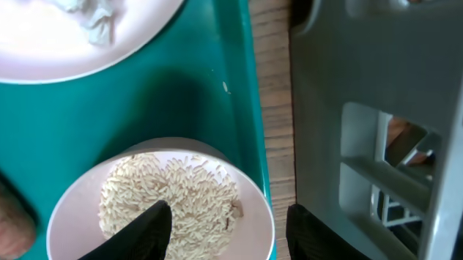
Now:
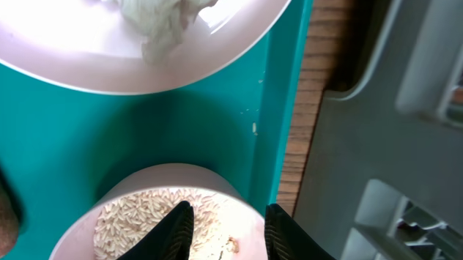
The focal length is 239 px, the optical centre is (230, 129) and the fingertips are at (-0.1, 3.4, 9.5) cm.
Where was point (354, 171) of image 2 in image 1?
[330, 101]
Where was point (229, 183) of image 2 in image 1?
[218, 150]
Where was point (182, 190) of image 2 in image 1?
[171, 164]
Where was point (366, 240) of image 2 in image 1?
[357, 173]
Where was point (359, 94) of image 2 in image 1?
[316, 18]
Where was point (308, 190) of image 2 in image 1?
[301, 140]
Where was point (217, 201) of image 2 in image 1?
[209, 169]
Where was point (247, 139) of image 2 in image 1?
[221, 98]
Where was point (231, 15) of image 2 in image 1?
out of view
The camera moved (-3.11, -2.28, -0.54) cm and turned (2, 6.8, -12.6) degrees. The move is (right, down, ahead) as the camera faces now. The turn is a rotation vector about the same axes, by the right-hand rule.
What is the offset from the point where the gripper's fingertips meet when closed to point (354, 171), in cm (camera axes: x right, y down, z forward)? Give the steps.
Same point in image 1: (330, 101)
Lens distortion: small
With the camera's turn undone = (330, 101) rotated by (-2, -6.8, 12.6) degrees = (301, 129)
Shift in x = 301 - 354 = -53 px
Pixels from centre = 301 - 230 = 71 px
Depth = (focal length × move right - pixels from centre × move ahead) / shift = (239 × (-3.11) - 71 × (-0.54)) / (-53) = (-743.29 - (-38.34)) / (-53) = -704.95 / (-53) = 13.3 cm
Right of the camera = (x - centre x) × depth / focal length = (354 - 230) × 13.3 / 239 = 6.9 cm
Down from the camera = (y - centre y) × depth / focal length = (171 - 129) × 13.3 / 239 = 2.3 cm
Offset = (right, down, depth) - fingertips = (6.9, 2.3, 13.3) - (-0.1, 3.4, 9.5) = (7.0, -1.1, 3.8) cm
Is that point where the fingertips would close? no
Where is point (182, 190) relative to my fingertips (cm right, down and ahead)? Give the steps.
Same point in image 1: (171, 164)
Lens distortion: small
With the camera's turn undone = (171, 164) rotated by (-2, -6.8, 12.6) degrees = (132, 157)
Shift in x = 132 - 182 = -50 px
Pixels from centre = 132 - 230 = -98 px
Depth = (focal length × move right - pixels from centre × move ahead) / shift = (239 × (-3.11) - (-98) × (-0.54)) / (-50) = (-743.29 - 52.92) / (-50) = -796.21 / (-50) = 15.9 cm
Right of the camera = (x - centre x) × depth / focal length = (182 - 230) × 15.9 / 239 = -3.2 cm
Down from the camera = (y - centre y) × depth / focal length = (190 - 129) × 15.9 / 239 = 4.1 cm
Offset = (right, down, depth) - fingertips = (-3.2, 4.1, 15.9) - (-0.1, 3.4, 9.5) = (-3.1, 0.7, 6.4) cm
Is that point where the fingertips would close? no
